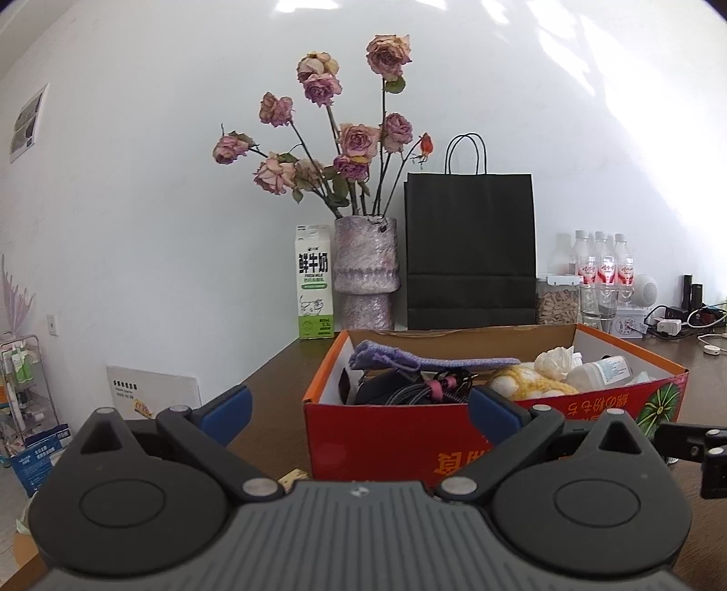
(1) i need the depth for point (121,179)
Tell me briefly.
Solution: About 806mm from the camera.
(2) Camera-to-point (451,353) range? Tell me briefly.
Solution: Depth: 422mm.
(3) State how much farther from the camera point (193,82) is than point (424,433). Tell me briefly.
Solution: Roughly 531mm.
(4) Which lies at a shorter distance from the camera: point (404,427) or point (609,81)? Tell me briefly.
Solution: That's point (404,427).
